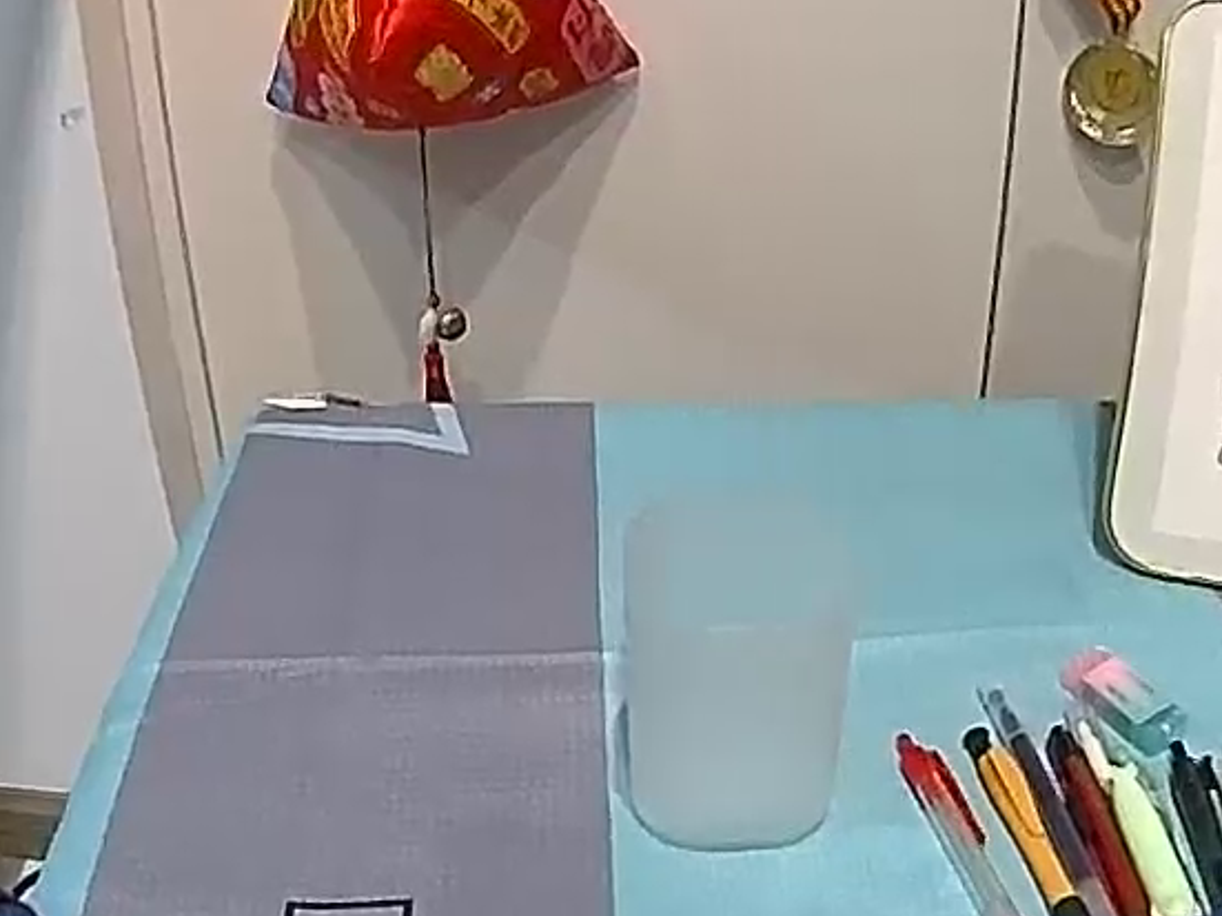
Determine whether the frosted cup at column 739, row 650 is narrower than 3.1 centimeters. Yes or no?
No.
Which is further into the scene, the frosted cup at column 739, row 650 or the red pen at column 937, row 790? Reply in plain English.
It would be the red pen.
Tell me how far into the scene the red ornament at column 442, row 1 sits, measured from the camera. Reply in plain English.
It's roughly 60.9 centimeters from the lens.
Estimate the physical length of the frosted cup at column 739, row 650 from the picture. Reply in plain English.
I'd say 11.0 centimeters.
